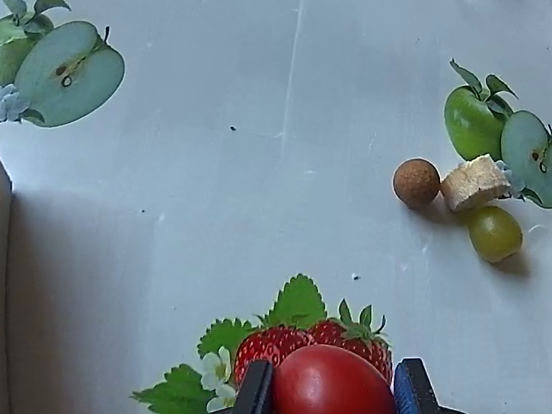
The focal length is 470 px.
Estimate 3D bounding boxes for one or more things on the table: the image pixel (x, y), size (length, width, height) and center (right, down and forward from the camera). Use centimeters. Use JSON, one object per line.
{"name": "brown round ball", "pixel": [416, 182], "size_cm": [1.8, 1.8, 1.8], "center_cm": [6.1, -1.0, 20.2]}
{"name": "green grape", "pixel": [494, 234], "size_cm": [2.6, 1.9, 1.7], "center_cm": [9.7, 1.2, 19.9]}

